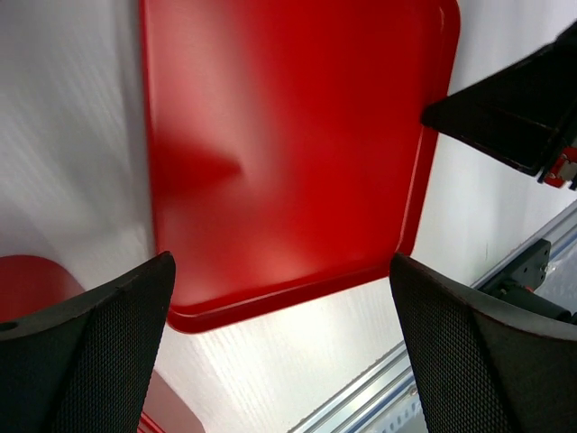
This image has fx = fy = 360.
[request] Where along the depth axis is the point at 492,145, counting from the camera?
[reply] 8.1 in
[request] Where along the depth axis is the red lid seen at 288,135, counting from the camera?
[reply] 7.5 in
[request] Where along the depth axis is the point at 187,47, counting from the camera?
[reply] 5.9 in
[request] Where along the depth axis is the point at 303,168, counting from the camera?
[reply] 7.9 in
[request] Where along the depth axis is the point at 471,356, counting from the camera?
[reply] 3.4 in
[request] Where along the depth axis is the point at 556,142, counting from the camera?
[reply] 7.1 in
